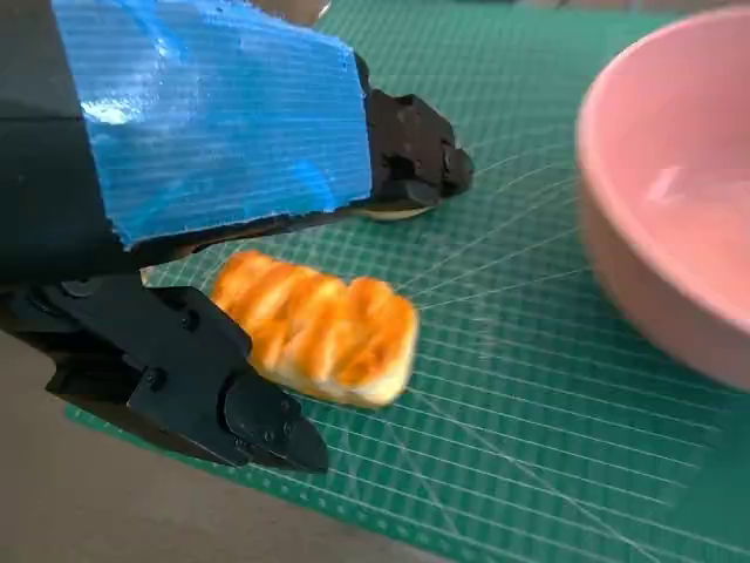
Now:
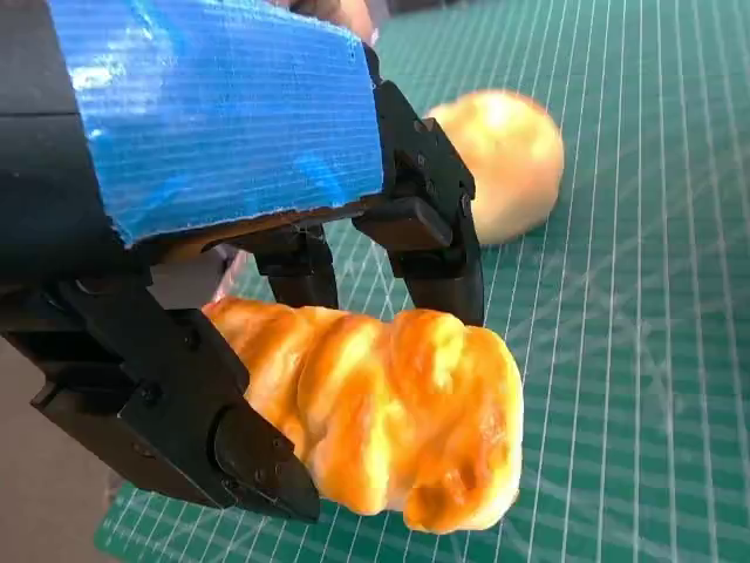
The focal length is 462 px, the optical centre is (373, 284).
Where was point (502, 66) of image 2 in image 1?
[427, 68]
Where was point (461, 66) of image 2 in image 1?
[394, 59]
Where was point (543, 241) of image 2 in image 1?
[432, 224]
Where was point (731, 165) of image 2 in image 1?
[565, 187]
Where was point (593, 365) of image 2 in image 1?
[449, 314]
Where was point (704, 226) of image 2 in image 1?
[538, 228]
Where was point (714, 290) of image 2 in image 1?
[533, 272]
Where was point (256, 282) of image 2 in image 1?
hidden
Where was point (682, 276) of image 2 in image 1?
[517, 261]
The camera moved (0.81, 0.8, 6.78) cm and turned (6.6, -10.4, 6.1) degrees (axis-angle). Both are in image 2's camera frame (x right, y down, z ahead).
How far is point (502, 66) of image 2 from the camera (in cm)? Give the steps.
In image 1: (427, 68)
Lens distortion: small
Corrected for the turn = (427, 68) rotated by (-6.6, 10.4, -6.1) degrees = (489, 115)
Parallax in y = 115 − 66 = 49 px
Pixels from centre = 115 − 284 = -169 px
Depth = (focal length × move down − pixels from centre × move ahead) / parallax = (462 × 0.8 − (-169) × 6.78) / 49 = (369.6 − (-1145.82)) / 49 = 1515.42 / 49 = 30.9 cm
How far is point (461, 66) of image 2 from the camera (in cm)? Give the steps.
In image 1: (394, 59)
Lens distortion: small
Corrected for the turn = (394, 59) rotated by (-6.6, 10.4, -6.1) degrees = (456, 113)
Parallax in y = 113 − 66 = 47 px
Pixels from centre = 113 − 284 = -171 px
Depth = (focal length × move down − pixels from centre × move ahead) / parallax = (462 × 0.8 − (-171) × 6.78) / 47 = (369.6 − (-1159.38)) / 47 = 1528.98 / 47 = 32.5 cm
